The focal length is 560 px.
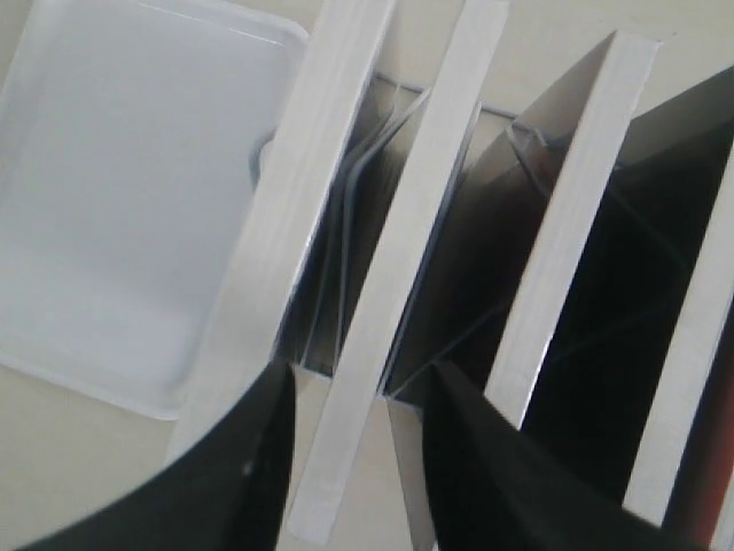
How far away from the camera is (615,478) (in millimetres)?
144

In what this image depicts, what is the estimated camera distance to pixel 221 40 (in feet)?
1.256

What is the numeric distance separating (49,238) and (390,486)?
0.904 ft

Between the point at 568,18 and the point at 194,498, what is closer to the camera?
the point at 194,498

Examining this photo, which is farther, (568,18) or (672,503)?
(568,18)

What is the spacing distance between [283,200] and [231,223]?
231mm

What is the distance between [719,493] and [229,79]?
347 millimetres

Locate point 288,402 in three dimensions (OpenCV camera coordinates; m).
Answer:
(-0.014, 0.028, 0.104)

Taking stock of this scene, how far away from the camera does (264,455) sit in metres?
0.084

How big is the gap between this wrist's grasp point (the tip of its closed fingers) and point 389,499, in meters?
0.260

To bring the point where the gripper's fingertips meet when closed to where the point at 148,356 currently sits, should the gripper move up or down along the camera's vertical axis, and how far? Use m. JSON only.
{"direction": "down", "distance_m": 0.036}

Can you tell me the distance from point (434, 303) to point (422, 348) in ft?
0.090

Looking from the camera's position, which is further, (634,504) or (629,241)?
(629,241)

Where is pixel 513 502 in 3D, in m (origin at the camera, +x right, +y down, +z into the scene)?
(0.018, 0.031, 0.070)

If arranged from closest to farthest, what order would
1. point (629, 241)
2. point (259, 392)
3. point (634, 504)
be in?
point (259, 392) < point (634, 504) < point (629, 241)

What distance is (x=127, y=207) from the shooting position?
0.379 m

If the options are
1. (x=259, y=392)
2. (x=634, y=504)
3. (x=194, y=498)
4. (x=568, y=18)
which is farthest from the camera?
(x=568, y=18)

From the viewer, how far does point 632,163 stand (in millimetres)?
211

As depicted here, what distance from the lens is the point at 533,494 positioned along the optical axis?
0.072 metres

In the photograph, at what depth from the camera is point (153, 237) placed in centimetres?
37.6

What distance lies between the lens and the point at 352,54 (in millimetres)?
153

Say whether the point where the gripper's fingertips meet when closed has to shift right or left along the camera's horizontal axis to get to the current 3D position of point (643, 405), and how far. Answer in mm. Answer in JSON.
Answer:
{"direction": "right", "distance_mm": 69}

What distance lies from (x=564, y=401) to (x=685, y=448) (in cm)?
6.3

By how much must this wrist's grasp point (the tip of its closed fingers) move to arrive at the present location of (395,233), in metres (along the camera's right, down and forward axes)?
(0.008, -0.037, 0.026)

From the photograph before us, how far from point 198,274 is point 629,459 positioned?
0.292 metres

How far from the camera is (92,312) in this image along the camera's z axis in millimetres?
375

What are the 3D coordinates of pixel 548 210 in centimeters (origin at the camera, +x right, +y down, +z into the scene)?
(4.6, -1.0, 14.2)
